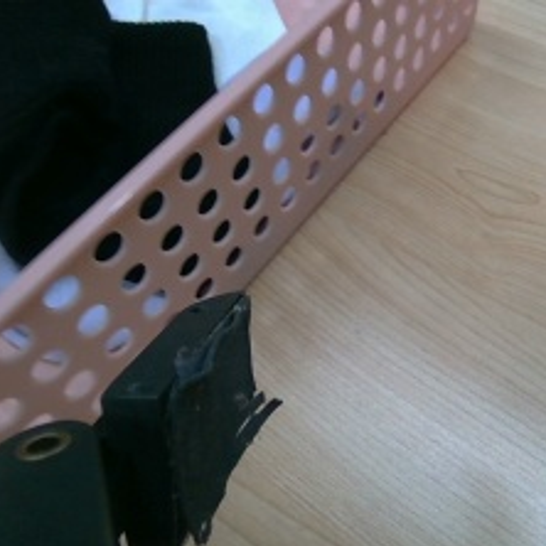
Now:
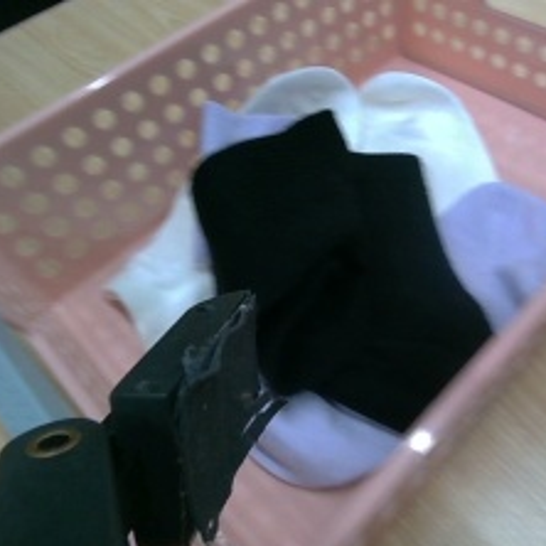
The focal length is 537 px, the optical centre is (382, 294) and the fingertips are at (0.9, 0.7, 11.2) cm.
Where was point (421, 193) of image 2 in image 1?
[206, 62]
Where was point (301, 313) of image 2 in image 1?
[30, 171]
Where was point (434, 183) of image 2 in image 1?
[221, 52]
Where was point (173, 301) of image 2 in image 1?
out of view
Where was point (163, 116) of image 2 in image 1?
out of view
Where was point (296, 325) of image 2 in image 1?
[26, 185]
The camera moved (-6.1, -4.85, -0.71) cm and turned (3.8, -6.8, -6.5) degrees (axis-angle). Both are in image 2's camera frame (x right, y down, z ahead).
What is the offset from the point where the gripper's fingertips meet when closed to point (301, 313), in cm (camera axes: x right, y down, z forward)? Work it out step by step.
Match in image 1: (30, 171)
Lens distortion: small
Corrected for the turn = (30, 171) rotated by (-3.8, 6.8, 6.5) degrees = (132, 182)
Disparity in x = 132 - 301 = -169 px
Pixels from centre = 132 - 382 = -250 px
Depth = (focal length * move right - pixels from centre * move ahead) / disparity = (537 * (-6.1) - (-250) * (-0.71)) / (-169) = (-3275.7 - 177.5) / (-169) = -3453.2 / (-169) = 20.4 cm
Right of the camera = (x - centre x) * depth / focal length = (301 - 382) * 20.4 / 537 = -3.1 cm
Down from the camera = (y - centre y) * depth / focal length = (313 - 294) * 20.4 / 537 = 0.7 cm
Offset = (right, down, depth) - fingertips = (-3.1, 0.7, 20.4) - (0.9, 0.7, 11.2) = (-4.0, 0.0, 9.2) cm
Is that point where the fingertips would close? no
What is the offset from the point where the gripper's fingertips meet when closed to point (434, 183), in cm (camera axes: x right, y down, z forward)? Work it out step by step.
Match in image 1: (221, 52)
Lens distortion: small
Corrected for the turn = (221, 52) rotated by (-3.8, 6.8, 6.5) degrees = (316, 87)
Disparity in x = 316 - 434 = -118 px
Pixels from centre = 316 - 382 = -66 px
Depth = (focal length * move right - pixels from centre * move ahead) / disparity = (537 * (-6.1) - (-66) * (-0.71)) / (-118) = (-3275.7 - 46.86) / (-118) = -3322.56 / (-118) = 28.2 cm
Right of the camera = (x - centre x) * depth / focal length = (434 - 382) * 28.2 / 537 = 2.7 cm
Down from the camera = (y - centre y) * depth / focal length = (183 - 294) * 28.2 / 537 = -5.8 cm
Offset = (right, down, depth) - fingertips = (2.7, -5.8, 28.2) - (0.9, 0.7, 11.2) = (1.8, -6.5, 17.0) cm
Is that point where the fingertips would close? no
